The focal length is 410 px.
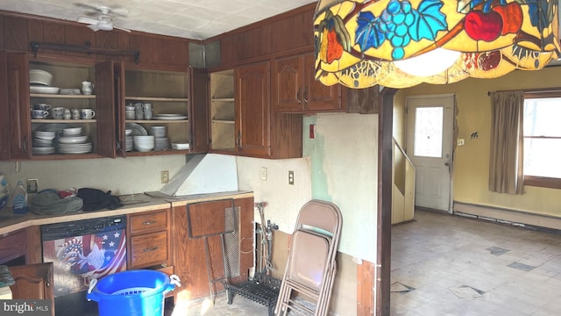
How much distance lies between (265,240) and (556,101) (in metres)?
4.89

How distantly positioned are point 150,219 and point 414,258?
123 inches

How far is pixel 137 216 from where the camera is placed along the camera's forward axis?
3.39 meters

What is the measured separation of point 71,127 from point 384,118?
2.71m

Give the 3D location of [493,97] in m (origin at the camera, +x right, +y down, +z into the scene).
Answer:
(3.36, -0.94, 6.41)

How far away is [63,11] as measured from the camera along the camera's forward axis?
3.04 meters

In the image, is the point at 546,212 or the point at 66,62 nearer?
the point at 66,62

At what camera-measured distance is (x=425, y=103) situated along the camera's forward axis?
727 centimetres

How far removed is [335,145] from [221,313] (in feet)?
5.65

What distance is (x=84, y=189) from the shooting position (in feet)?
11.6

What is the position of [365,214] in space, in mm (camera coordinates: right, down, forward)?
(610, 408, 2938)

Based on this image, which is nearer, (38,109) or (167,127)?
(38,109)

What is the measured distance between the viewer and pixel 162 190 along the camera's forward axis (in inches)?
160

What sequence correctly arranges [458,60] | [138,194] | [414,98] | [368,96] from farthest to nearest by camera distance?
[414,98] > [138,194] > [368,96] > [458,60]

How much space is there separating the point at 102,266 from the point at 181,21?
2.06m

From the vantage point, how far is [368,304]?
2.92 m

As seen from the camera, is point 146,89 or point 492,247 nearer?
point 146,89

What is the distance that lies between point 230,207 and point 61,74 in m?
1.90

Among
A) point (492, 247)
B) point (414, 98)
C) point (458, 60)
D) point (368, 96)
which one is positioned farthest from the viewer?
point (414, 98)

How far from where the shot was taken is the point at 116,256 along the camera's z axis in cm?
329

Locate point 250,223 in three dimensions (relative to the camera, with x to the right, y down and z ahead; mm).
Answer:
(-295, 637, 3975)

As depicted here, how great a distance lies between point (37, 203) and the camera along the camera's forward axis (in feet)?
10.4

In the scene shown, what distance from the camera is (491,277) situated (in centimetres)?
423
